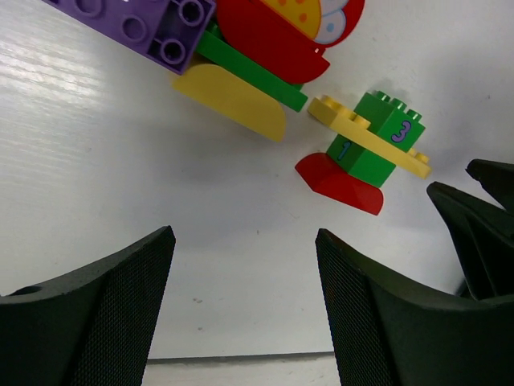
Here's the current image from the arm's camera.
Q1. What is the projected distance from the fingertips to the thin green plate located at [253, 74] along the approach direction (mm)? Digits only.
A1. 56

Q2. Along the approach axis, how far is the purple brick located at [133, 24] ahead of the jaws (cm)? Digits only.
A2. 4.2

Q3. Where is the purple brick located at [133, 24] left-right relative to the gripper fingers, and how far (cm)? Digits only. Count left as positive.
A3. 4.1

